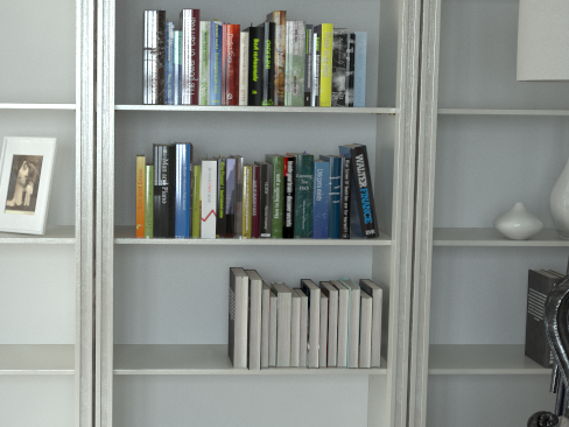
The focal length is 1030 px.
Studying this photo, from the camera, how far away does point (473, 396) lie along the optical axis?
12.1 ft

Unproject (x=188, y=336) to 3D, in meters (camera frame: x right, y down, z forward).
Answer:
(-0.33, 0.42, 3.53)

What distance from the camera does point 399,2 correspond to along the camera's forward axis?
3172 mm

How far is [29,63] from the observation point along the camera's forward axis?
11.0 ft

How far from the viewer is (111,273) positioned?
308 cm

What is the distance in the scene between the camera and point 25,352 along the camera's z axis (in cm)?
333

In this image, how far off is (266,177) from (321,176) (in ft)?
0.55

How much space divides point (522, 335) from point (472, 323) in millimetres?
183

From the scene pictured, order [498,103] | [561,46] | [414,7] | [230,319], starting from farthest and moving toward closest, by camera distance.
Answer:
[498,103] → [230,319] → [414,7] → [561,46]

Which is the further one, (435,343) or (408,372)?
(435,343)

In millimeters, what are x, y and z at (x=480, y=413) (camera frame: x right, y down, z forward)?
(681, 698, 3714)

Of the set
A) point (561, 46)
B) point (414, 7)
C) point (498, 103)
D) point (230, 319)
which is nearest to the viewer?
point (561, 46)

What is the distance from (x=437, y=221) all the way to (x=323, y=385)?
27.1 inches

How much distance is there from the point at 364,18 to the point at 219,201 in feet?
2.73

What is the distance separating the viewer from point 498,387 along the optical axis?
12.2 ft

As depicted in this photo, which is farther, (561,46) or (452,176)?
(452,176)

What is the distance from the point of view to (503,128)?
3.61 meters

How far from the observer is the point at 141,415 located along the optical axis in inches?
139

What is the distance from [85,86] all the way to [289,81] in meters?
0.63

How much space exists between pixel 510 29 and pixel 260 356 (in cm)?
140

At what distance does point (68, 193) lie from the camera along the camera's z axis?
3411 mm

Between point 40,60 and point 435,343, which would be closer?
point 40,60

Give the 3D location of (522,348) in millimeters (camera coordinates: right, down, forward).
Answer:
(811, 461, 3651)
